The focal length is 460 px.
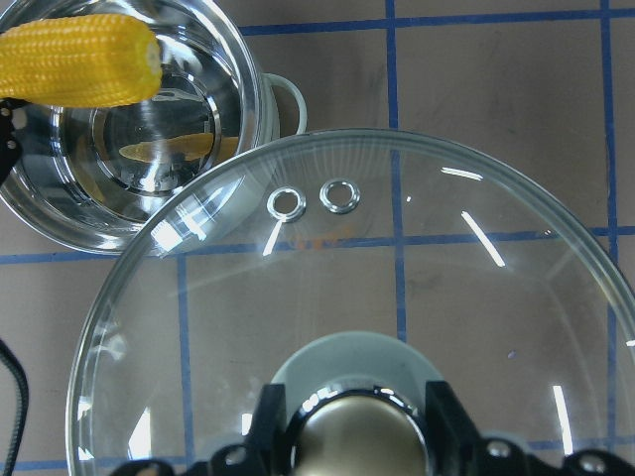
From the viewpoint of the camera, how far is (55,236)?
377 millimetres

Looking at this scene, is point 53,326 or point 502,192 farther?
point 53,326

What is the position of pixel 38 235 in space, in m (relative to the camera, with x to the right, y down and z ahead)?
(-0.318, 0.001, 0.509)

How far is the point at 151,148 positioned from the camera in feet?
1.475

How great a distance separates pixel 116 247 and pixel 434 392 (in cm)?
31.4

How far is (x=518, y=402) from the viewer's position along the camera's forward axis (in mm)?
505

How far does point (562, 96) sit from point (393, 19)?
20.3 cm

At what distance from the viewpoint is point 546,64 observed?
0.498 metres

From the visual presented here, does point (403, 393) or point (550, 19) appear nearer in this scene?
point (403, 393)

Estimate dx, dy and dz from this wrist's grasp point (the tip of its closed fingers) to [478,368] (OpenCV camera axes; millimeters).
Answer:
(162, 89, 351)

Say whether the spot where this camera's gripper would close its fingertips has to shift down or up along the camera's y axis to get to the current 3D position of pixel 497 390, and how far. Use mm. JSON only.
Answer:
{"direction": "down", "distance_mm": 113}

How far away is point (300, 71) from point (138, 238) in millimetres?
342

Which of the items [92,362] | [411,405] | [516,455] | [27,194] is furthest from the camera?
[27,194]

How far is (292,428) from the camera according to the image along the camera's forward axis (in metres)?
0.134

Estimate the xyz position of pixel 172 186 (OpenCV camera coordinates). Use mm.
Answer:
(-149, -47, 450)

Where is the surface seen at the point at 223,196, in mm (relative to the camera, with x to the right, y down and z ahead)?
(-48, -18, 221)

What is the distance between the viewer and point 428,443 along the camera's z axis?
0.138 m

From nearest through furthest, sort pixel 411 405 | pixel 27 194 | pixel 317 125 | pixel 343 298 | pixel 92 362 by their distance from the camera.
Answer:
pixel 411 405
pixel 92 362
pixel 27 194
pixel 343 298
pixel 317 125

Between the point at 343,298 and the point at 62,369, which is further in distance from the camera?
the point at 62,369

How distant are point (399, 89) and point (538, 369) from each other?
1.117 feet

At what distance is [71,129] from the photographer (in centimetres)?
44.3

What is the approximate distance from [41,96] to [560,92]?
48.9 cm

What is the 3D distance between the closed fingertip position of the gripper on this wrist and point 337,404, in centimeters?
3.0

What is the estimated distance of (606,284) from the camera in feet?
0.634

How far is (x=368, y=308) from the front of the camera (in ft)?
1.642

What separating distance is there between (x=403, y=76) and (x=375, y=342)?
0.410 m

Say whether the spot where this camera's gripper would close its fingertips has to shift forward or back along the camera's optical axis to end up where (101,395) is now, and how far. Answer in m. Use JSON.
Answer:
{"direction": "forward", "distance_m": 0.047}
